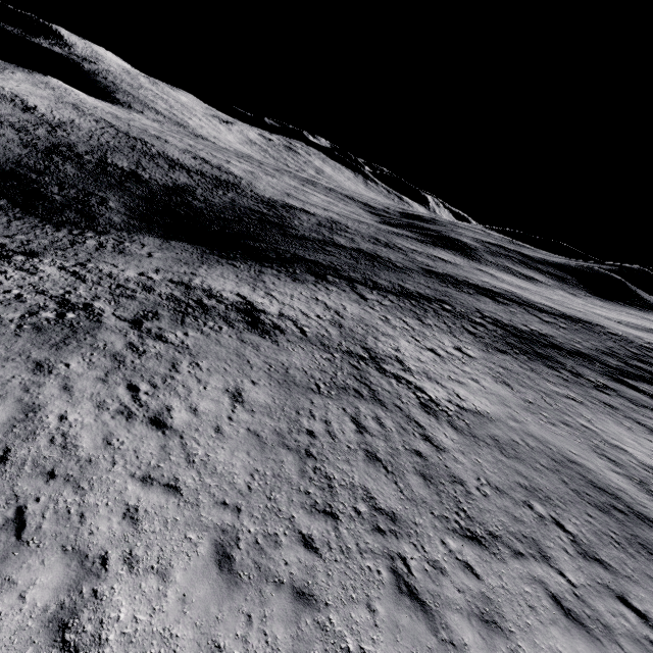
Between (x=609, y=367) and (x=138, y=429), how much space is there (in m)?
36.1

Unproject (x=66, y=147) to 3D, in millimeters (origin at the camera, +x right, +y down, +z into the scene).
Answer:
(-48713, -33592, 61250)

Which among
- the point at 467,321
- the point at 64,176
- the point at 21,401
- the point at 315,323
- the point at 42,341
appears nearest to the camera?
the point at 21,401

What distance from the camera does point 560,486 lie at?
12.5 metres

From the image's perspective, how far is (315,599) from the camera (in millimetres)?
6723

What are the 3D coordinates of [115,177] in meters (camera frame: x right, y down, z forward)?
(-37.21, -26.40, 57.66)

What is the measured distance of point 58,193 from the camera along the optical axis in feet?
149

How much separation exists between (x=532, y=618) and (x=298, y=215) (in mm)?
69495

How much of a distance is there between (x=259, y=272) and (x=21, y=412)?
25.7m

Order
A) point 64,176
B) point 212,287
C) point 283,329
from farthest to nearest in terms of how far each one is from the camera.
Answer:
1. point 64,176
2. point 212,287
3. point 283,329

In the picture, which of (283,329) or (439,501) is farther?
(283,329)

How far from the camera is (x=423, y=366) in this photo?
66.1 feet

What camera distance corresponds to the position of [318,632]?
6207 millimetres

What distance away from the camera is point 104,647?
527 cm

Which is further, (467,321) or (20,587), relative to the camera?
(467,321)

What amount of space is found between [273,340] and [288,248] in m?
29.1

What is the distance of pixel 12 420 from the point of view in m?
9.09

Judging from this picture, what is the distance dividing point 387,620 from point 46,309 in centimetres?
1947

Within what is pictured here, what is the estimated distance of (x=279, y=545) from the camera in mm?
7602

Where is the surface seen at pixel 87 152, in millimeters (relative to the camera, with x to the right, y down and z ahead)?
(-46167, -33567, 63000)

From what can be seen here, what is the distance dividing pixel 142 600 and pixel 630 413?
28078 mm

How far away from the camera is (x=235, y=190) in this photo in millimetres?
75000

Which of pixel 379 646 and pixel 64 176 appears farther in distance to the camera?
pixel 64 176
